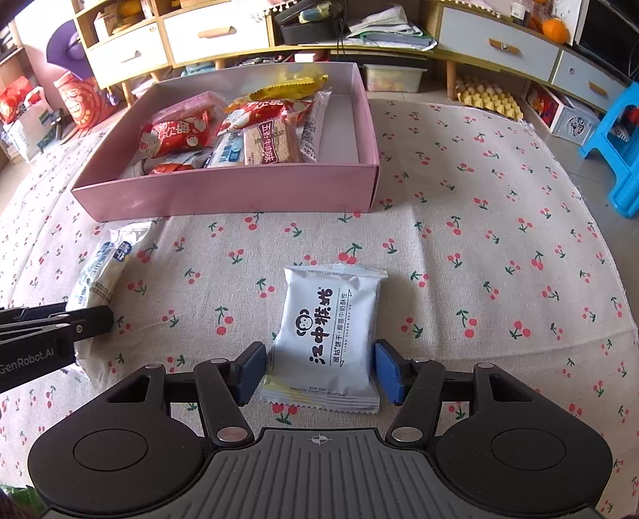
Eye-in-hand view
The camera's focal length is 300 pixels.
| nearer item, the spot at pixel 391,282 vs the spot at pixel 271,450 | spot at pixel 271,450 |
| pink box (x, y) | 223,196 |
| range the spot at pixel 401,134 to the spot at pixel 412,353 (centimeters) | 21 |
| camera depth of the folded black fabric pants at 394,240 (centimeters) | Not in the image |
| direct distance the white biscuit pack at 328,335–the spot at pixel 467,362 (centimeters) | 9 |
